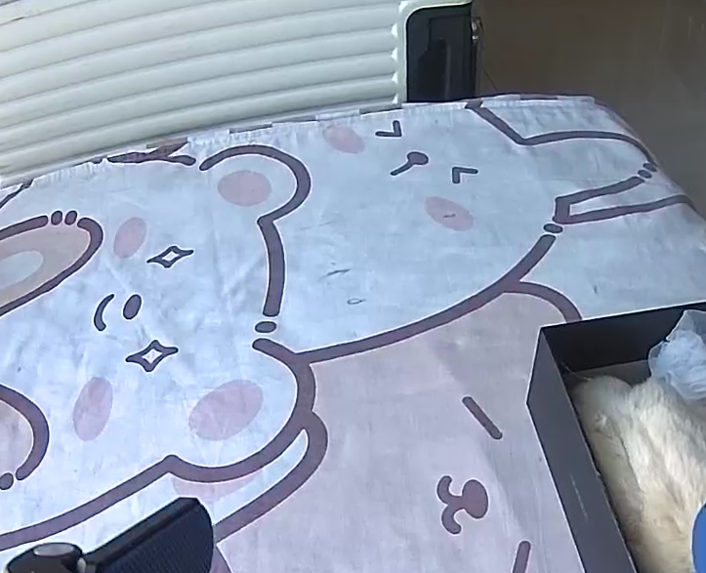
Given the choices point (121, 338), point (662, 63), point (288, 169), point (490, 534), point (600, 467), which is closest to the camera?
point (600, 467)

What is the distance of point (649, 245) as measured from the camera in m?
0.533

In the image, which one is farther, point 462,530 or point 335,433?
point 335,433

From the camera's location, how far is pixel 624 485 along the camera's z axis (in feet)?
1.052

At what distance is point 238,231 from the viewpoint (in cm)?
58.1

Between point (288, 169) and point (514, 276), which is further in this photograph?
point (288, 169)

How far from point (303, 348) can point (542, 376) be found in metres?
0.167

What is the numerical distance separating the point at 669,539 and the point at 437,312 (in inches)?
9.48

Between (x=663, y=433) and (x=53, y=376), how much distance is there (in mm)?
403

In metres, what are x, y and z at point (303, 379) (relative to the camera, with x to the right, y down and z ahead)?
(-0.032, 0.059, 0.467)

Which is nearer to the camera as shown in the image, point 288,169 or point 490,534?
point 490,534

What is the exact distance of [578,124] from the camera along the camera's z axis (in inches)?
25.83

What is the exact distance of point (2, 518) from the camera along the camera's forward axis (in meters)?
0.411

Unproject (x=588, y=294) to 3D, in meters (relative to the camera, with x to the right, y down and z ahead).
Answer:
(0.167, 0.005, 0.499)

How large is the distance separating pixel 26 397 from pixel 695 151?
2.877 feet

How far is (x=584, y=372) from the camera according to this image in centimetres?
41.4

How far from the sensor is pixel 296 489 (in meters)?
0.410

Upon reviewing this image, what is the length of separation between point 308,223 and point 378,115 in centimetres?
15.4

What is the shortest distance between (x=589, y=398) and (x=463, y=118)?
37.2cm

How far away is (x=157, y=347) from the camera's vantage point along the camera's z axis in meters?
0.501

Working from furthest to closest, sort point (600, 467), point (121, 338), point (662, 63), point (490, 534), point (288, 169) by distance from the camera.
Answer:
point (662, 63) > point (288, 169) > point (121, 338) > point (490, 534) > point (600, 467)

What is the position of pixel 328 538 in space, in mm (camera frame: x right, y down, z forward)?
(-16, 138, 385)

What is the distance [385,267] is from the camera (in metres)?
0.537
